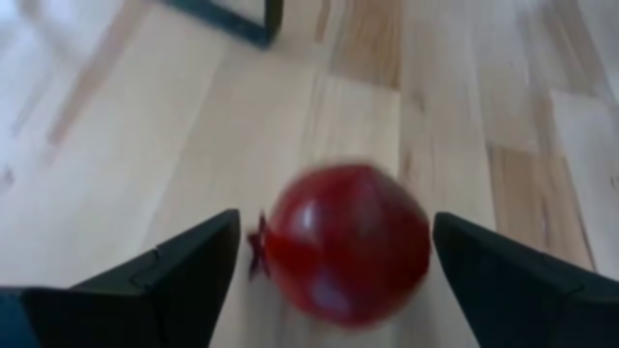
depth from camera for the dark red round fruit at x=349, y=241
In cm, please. 7.5
